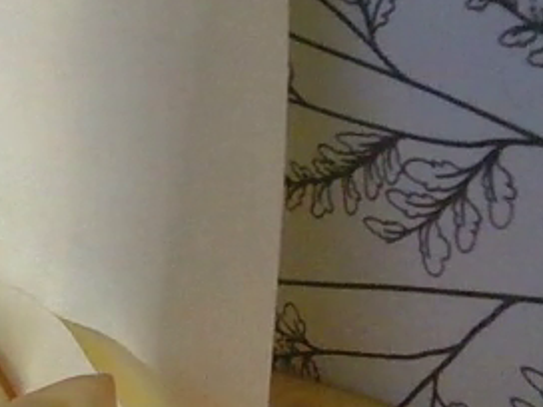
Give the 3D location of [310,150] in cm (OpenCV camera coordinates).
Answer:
(0.4, -0.5, 7.8)

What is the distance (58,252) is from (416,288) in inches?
2.32

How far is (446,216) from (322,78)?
0.016m

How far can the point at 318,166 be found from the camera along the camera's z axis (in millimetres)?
78

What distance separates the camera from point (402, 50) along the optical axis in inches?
2.62

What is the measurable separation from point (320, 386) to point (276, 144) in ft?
0.091

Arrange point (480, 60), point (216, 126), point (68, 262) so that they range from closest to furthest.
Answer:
point (480, 60) → point (216, 126) → point (68, 262)

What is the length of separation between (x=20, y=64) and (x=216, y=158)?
0.118 feet

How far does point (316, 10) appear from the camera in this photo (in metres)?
0.071

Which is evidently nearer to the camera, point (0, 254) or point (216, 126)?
point (216, 126)

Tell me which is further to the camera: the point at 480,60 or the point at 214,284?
the point at 214,284

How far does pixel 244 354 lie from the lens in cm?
8.9

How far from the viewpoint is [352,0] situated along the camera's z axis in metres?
0.068

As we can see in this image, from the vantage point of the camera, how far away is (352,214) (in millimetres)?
77

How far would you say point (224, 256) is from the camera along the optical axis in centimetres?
8.9

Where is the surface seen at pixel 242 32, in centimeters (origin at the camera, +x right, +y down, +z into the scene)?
(-0.3, -1.7, 7.6)

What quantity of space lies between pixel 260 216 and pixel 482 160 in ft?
0.086

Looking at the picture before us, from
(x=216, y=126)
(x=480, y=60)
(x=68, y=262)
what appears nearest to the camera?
(x=480, y=60)

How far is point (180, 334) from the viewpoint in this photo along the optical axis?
0.096 m

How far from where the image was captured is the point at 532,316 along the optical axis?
68mm

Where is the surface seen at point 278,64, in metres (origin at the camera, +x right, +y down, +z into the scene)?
(0.001, -0.013, 0.075)

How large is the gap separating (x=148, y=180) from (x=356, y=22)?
3.6 centimetres

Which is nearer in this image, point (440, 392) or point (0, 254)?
point (440, 392)
